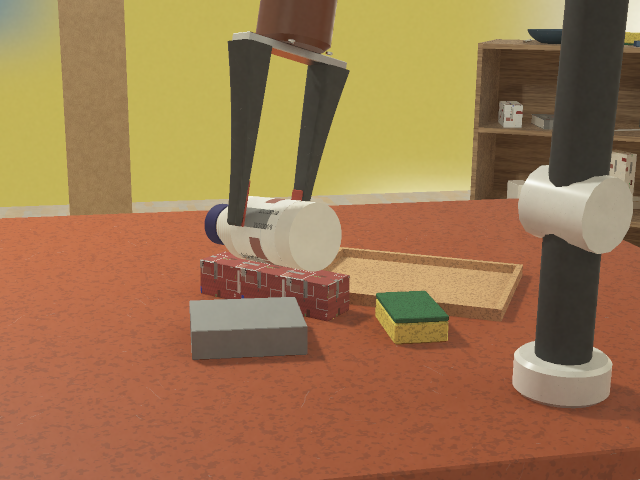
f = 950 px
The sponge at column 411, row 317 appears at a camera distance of 990 millimeters.
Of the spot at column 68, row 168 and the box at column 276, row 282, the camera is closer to the box at column 276, row 282.
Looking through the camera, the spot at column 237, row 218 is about 635 millimeters away.
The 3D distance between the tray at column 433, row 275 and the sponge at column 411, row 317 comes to 249 millimeters.
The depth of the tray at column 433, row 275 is 1231 millimeters.
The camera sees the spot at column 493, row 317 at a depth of 1070 millimeters.
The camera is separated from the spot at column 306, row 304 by 1073 millimeters.
